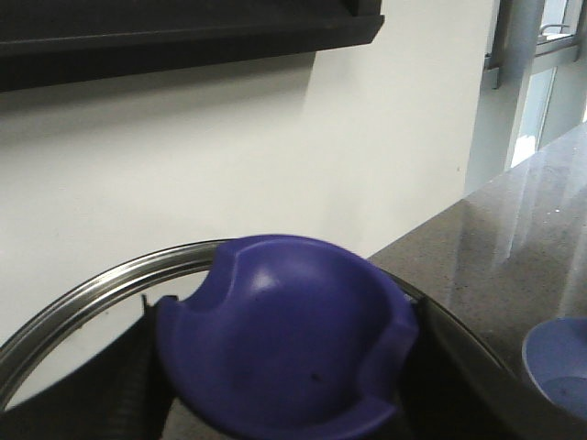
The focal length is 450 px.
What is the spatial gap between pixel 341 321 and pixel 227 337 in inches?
1.12

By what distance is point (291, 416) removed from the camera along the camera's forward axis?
95 millimetres

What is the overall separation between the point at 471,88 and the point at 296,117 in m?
0.379

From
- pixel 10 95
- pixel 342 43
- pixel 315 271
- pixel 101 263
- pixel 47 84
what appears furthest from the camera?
pixel 342 43

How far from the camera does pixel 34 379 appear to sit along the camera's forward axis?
0.337 meters

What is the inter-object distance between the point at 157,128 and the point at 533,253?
54.5cm

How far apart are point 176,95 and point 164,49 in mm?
88

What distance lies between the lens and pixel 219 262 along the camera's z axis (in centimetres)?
11.6

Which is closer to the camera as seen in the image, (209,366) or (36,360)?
(209,366)

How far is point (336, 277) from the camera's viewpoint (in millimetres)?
120

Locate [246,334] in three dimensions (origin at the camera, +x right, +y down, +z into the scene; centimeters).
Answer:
(-1.1, 3.1, 10.7)

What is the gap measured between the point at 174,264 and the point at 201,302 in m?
0.076

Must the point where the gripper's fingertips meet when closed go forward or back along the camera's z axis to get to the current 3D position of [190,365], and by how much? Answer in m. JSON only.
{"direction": "back", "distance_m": 0.025}

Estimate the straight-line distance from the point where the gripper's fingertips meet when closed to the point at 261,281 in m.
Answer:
0.015

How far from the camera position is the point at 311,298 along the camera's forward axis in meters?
0.117

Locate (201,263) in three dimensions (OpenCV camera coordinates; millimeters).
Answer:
(-38, 25, 184)

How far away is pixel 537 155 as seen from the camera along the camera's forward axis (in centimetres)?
98.7

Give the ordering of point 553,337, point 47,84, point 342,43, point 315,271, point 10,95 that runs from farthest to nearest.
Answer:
1. point 553,337
2. point 342,43
3. point 10,95
4. point 47,84
5. point 315,271

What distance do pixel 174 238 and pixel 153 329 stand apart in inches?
11.84

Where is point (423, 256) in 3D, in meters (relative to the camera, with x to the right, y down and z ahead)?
(0.180, 0.076, 0.631)

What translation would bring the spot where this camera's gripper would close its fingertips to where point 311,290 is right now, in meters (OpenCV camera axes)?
(0.005, -0.010, 0.002)

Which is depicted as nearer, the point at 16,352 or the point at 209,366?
the point at 209,366

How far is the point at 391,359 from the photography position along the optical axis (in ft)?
0.322

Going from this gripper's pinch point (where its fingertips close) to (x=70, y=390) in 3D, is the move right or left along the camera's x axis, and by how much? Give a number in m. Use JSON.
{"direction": "left", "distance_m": 0.035}

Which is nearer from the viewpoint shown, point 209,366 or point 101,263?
point 209,366

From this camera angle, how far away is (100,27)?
23.1 cm

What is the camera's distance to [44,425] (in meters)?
0.062
